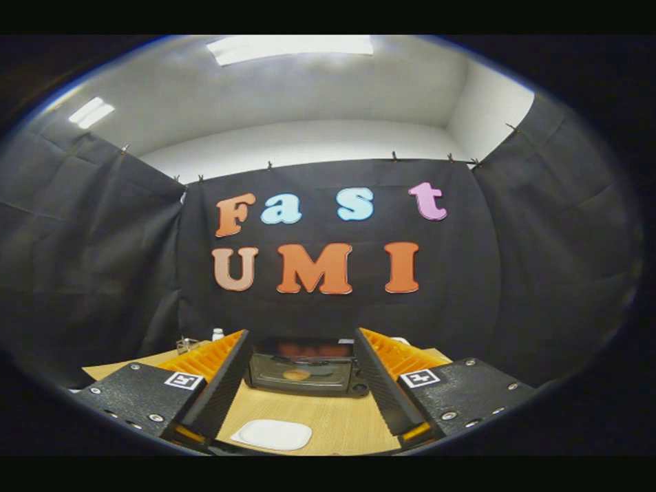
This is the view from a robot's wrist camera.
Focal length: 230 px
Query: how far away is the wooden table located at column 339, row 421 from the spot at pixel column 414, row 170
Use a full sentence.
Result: The distance of the spot at pixel column 414, row 170 from the wooden table located at column 339, row 421 is about 1.30 metres.
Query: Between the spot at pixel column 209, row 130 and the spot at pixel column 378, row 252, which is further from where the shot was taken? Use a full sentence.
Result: Between the spot at pixel column 209, row 130 and the spot at pixel column 378, row 252, the one that lies farther from the camera is the spot at pixel column 209, row 130.
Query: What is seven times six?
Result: Seven times six is forty-two.
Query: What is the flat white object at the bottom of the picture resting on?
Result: It is resting on the wooden table.
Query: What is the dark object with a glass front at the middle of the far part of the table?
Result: It looks like a small black toaster oven.
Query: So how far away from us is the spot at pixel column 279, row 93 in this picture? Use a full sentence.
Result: The estimated depth of the spot at pixel column 279, row 93 from the camera is 1.78 metres.
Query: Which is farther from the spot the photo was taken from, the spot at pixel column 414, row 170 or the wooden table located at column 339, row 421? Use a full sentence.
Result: Out of the spot at pixel column 414, row 170 and the wooden table located at column 339, row 421, the one further from the camera is the spot at pixel column 414, row 170.
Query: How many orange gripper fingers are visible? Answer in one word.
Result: Two
